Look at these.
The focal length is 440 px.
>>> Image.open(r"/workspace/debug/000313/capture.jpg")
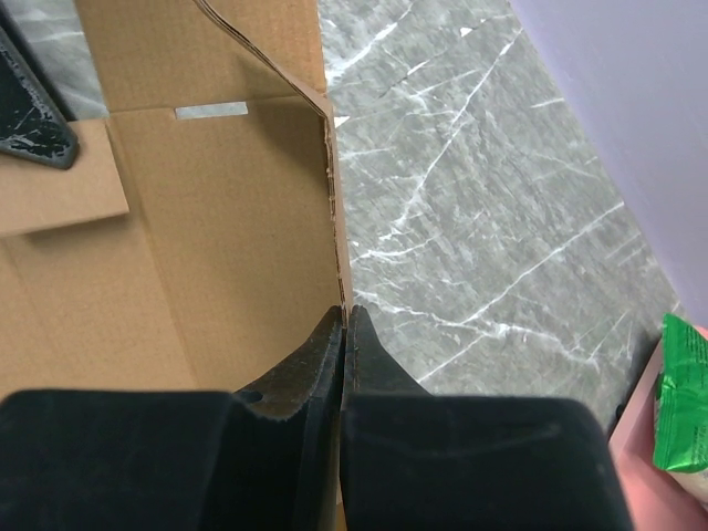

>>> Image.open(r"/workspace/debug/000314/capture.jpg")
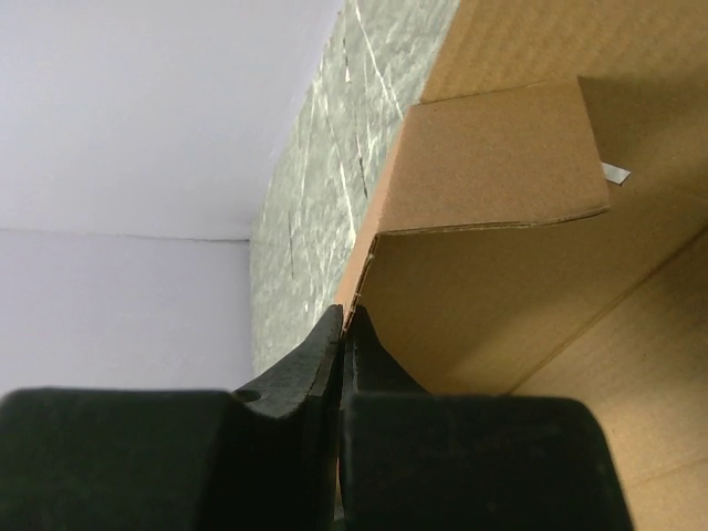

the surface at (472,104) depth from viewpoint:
10.0 cm
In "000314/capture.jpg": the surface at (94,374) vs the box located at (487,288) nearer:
The box located at (487,288)
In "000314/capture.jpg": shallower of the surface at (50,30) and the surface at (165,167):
The surface at (50,30)
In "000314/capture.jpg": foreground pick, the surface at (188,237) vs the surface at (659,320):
The surface at (659,320)
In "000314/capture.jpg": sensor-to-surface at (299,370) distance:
8.9 cm
